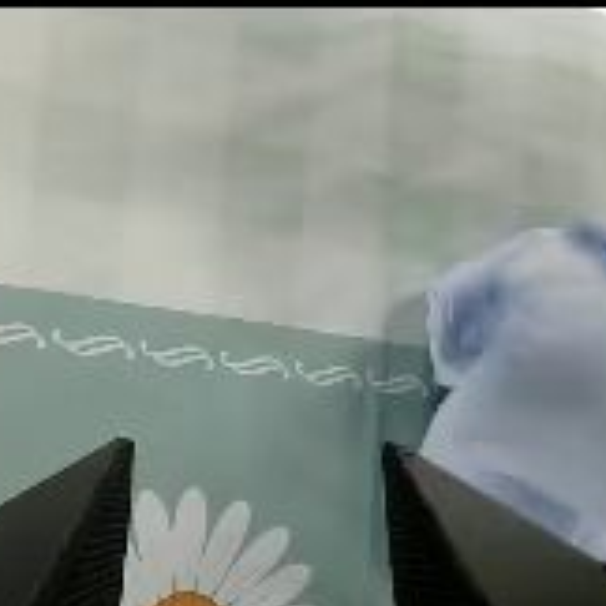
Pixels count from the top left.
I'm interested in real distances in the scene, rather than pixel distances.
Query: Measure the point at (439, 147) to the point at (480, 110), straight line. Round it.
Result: 0.03 metres
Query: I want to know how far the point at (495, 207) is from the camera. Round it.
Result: 0.44 metres
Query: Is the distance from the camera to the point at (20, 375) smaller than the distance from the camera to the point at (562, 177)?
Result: Yes
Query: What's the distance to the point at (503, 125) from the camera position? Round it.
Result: 0.45 metres
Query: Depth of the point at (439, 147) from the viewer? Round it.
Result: 0.43 metres
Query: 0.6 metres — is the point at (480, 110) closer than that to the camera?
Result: Yes
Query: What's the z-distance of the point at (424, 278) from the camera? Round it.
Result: 0.42 metres
